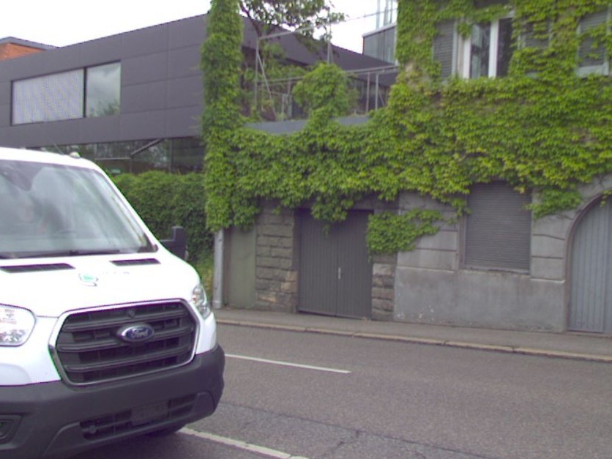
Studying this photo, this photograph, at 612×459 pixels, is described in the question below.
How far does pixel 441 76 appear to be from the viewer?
12.7 meters

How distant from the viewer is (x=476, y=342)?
10684mm

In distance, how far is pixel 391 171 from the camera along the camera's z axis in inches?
516

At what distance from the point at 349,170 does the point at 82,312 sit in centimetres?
907

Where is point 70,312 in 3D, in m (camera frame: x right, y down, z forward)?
(-1.63, 0.56, 5.04)

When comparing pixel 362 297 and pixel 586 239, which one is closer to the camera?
pixel 586 239

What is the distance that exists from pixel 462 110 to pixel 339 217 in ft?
10.2

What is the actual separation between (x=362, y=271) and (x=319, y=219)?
1285 mm

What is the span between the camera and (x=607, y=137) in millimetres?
10816

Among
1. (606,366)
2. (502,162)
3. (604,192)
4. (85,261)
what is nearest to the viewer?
(85,261)

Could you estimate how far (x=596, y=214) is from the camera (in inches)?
441

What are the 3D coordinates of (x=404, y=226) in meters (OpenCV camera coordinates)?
(1.77, -0.05, 13.10)

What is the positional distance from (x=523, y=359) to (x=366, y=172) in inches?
197

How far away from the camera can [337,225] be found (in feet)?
47.3

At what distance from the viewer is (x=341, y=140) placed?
13681 mm

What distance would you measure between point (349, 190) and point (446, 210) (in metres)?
1.90

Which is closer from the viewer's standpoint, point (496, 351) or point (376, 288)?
point (496, 351)

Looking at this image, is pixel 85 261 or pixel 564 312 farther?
pixel 564 312

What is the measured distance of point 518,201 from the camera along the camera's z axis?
11917 millimetres

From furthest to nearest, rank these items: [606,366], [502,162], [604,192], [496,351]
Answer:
1. [502,162]
2. [604,192]
3. [496,351]
4. [606,366]

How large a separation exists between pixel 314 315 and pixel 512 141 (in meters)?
5.36

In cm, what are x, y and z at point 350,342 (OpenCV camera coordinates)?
(68, 167, 1116)

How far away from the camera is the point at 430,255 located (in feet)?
42.1
